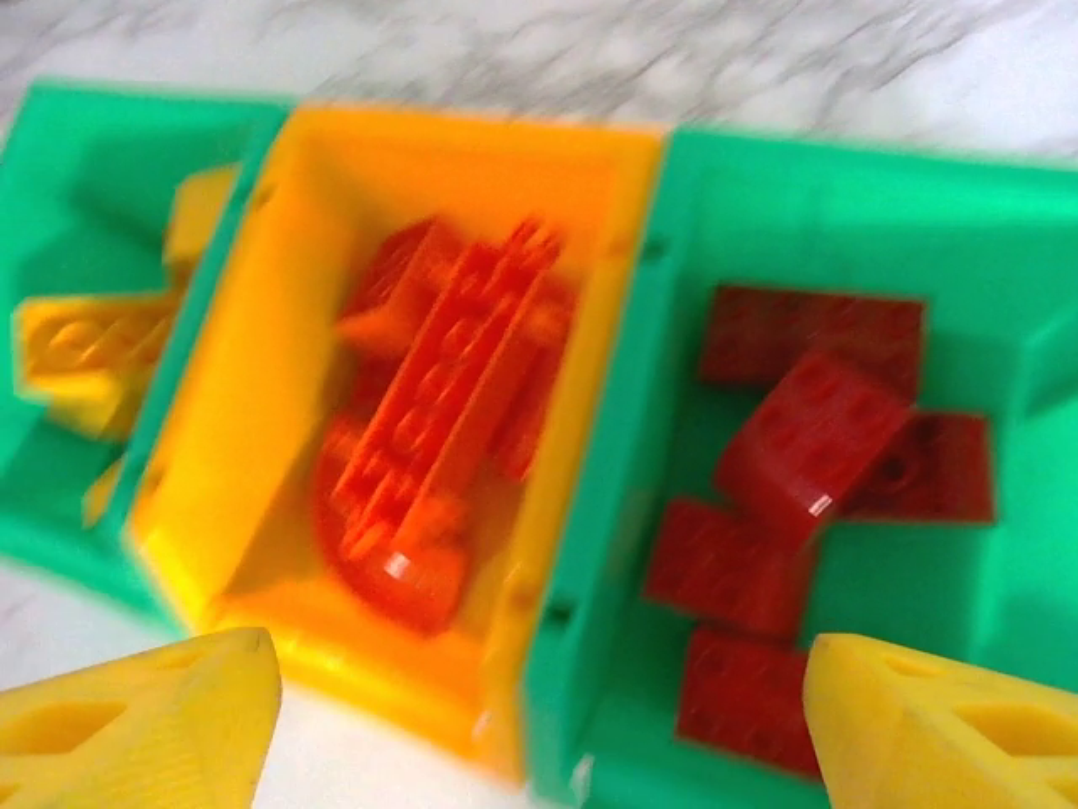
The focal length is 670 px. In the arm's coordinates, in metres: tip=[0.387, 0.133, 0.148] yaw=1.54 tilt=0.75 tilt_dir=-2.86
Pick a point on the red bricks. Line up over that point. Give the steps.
Red bricks: pixel (809, 455)
Where the gripper would land: (655, 630)
Gap right in the image ≈ 0.048 m
Gap up in the image ≈ 0.046 m
Image right, in the arm's axes = (cos(yaw), sin(yaw)) = (cos(1.54), sin(1.54)) = (0.031, 1.000)
Image up, in the arm's axes = (-sin(yaw), cos(yaw)) = (-1.000, 0.031)
Move = gap right · image right + gap up · image up = 0.048 · (0.031, 1.000) + 0.046 · (-1.000, 0.031) = (-0.045, 0.049) m
New position = tip + move = (0.387, 0.133) + (-0.045, 0.049) = (0.342, 0.182) m
Distance to move = √((-0.045)² + 0.049²) = 0.067 m
Lined up already (within 0.02 m)? 0.067 ≥ 0.02, so no
